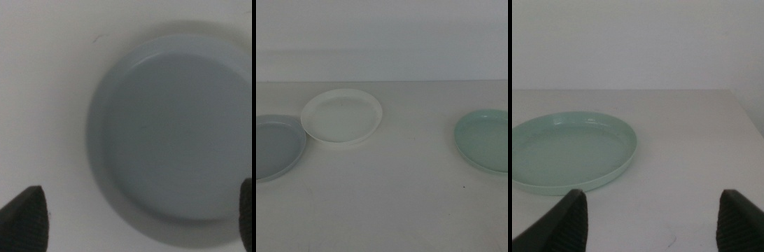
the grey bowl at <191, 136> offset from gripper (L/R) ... Right: 5 cm.
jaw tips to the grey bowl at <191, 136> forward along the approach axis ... 17 cm.
